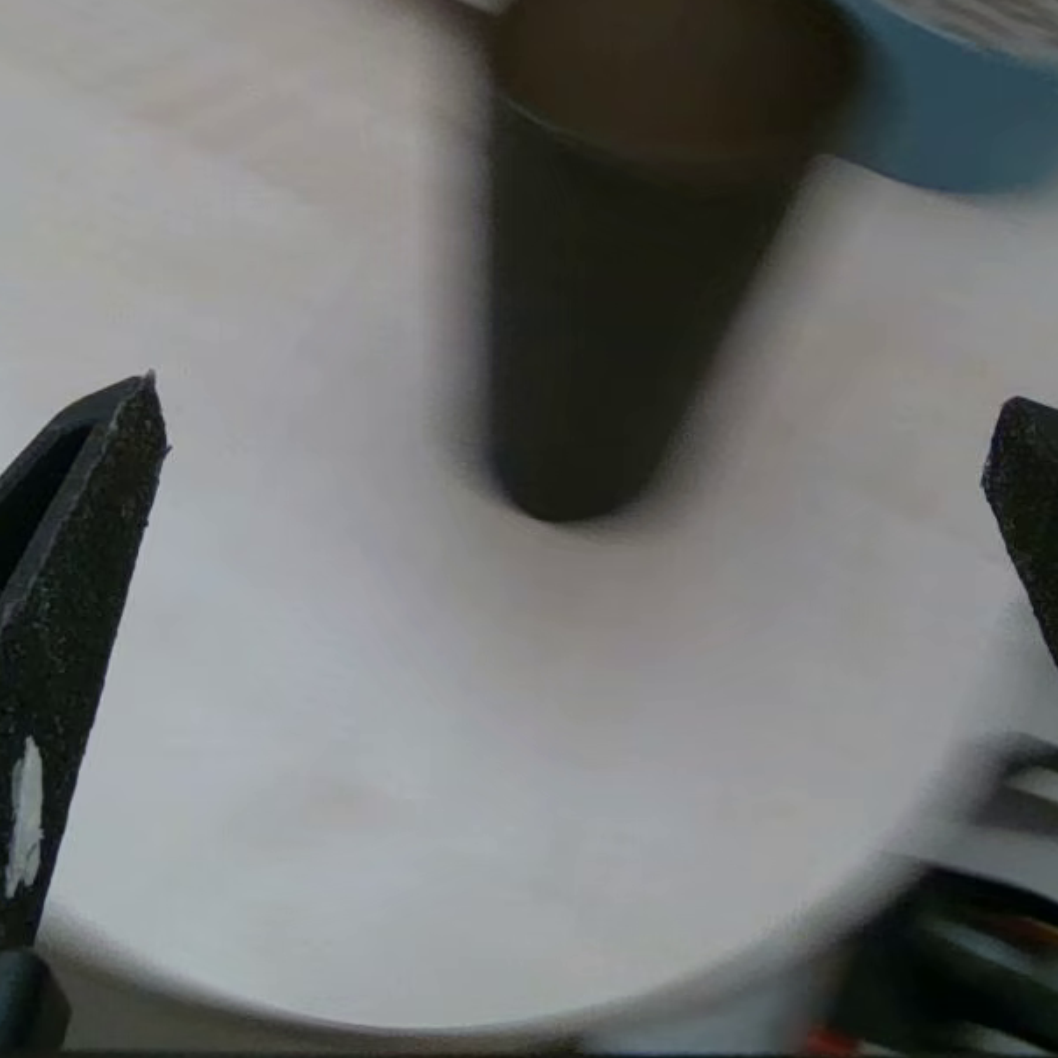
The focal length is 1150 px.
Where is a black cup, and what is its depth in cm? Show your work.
Position in the image: (677, 60)
Edges: (485, 151), (747, 290)
Size in the image = √((747 - 485)² + (290 - 151)²) = 297 px
Real size ≈ 5.7 cm
Distance = focal length × real size / size in the image = 1150 × 5.7 / 297 = 22.1 cm
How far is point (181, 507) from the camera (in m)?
0.286
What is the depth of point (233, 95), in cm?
39.7
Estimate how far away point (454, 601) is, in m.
0.274
